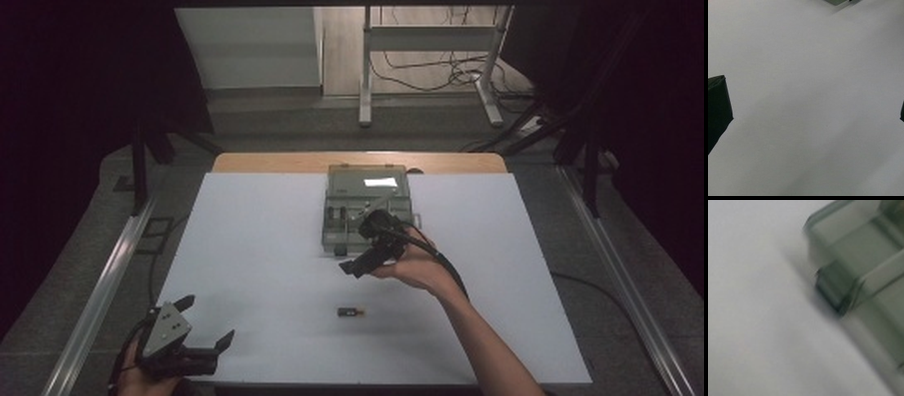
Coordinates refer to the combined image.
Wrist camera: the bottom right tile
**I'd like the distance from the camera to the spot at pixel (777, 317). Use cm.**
roughly 19.5 centimetres

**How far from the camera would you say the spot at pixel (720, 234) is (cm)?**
roughly 22.1 centimetres

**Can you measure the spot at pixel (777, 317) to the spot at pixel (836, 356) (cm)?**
roughly 4.6 centimetres

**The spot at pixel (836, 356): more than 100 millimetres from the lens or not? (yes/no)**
yes

